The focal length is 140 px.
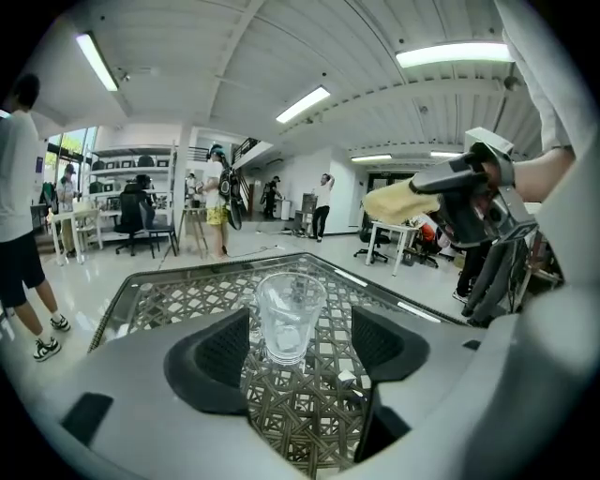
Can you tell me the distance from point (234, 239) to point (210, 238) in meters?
0.535

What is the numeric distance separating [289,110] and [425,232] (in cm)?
367.9

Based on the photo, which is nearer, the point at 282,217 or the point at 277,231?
the point at 277,231

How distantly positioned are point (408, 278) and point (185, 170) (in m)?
4.747

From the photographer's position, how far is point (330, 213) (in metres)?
4.254

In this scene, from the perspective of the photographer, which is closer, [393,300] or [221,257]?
[393,300]

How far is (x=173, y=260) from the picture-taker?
155.8cm

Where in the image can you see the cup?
[288,316]

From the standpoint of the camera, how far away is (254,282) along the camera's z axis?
353 mm

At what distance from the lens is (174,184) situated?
228.3cm

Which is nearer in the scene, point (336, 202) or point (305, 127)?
point (305, 127)

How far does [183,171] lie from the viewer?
2.340m

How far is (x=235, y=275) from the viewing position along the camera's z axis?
367 millimetres

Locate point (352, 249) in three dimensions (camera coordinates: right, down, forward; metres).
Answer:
(1.199, 0.218, 3.155)

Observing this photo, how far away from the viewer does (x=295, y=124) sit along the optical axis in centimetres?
281.9

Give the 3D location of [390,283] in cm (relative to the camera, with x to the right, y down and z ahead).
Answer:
(125.8, 60.9, 175.4)

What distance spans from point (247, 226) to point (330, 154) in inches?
123.87

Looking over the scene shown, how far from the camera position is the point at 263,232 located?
3779 millimetres
